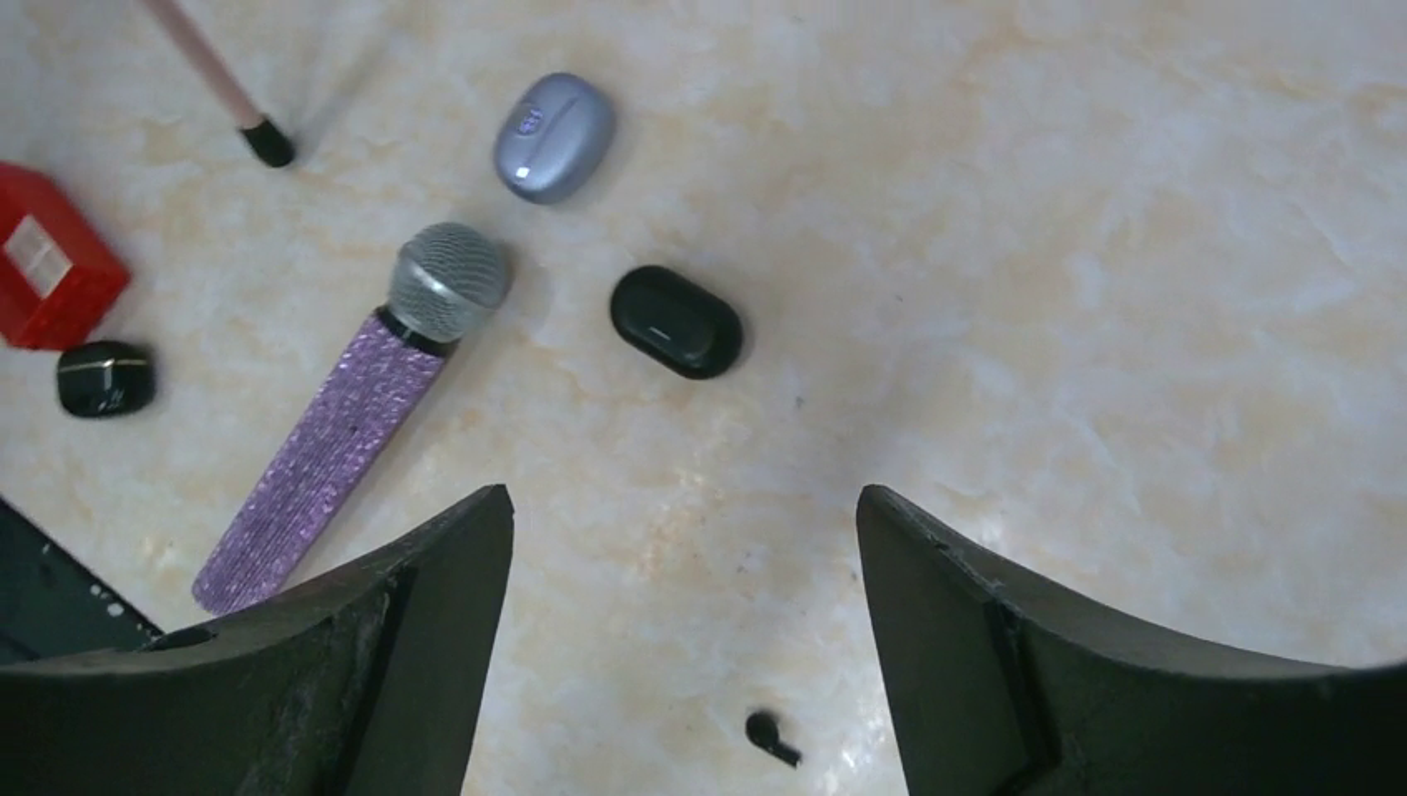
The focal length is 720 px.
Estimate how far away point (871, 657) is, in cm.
32.5
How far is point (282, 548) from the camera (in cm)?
36.2
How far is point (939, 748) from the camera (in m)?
0.100
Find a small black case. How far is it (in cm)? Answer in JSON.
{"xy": [676, 322], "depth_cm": 32.2}
